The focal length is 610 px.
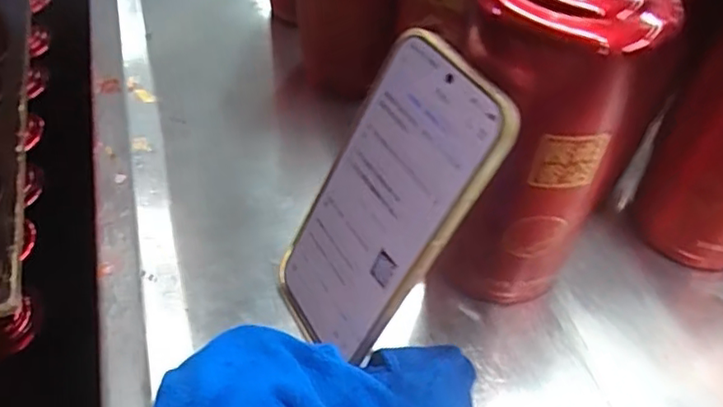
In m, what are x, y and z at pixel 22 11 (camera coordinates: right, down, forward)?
(-0.433, -0.246, 0.777)

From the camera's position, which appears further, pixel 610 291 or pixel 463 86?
pixel 610 291

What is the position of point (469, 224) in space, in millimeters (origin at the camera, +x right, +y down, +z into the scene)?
(56, 11, 314)

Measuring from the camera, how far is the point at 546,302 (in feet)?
1.123

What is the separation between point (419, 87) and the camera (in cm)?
26.7

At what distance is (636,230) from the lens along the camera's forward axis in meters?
0.384

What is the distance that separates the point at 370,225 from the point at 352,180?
2.6cm

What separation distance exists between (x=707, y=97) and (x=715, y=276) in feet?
0.376

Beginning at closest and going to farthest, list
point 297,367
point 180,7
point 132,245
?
point 297,367 → point 132,245 → point 180,7

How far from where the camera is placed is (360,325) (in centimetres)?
29.4

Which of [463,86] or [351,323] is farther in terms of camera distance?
[351,323]

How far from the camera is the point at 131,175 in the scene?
0.395 meters

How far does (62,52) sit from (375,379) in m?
0.688

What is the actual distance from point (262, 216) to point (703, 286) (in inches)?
10.71

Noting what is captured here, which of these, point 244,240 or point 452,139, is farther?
point 244,240

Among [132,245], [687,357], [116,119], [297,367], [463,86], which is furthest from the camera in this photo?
[116,119]

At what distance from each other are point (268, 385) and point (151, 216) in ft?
0.541

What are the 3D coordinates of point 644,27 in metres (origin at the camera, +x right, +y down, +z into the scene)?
(0.107, -0.066, 0.230)

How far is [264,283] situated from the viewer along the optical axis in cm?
34.7

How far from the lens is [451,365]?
0.296m

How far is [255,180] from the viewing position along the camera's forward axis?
0.425 m

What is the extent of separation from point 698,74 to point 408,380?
0.212m

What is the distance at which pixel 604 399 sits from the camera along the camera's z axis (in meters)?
0.305
